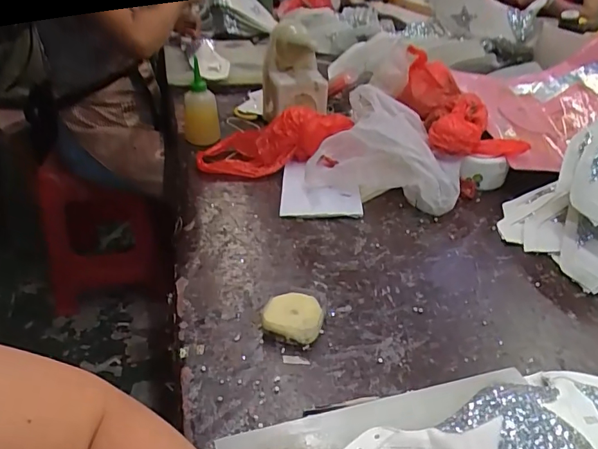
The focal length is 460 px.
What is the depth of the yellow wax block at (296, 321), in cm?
51.1
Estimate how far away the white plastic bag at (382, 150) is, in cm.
79.0
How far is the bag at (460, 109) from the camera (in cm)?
83.7
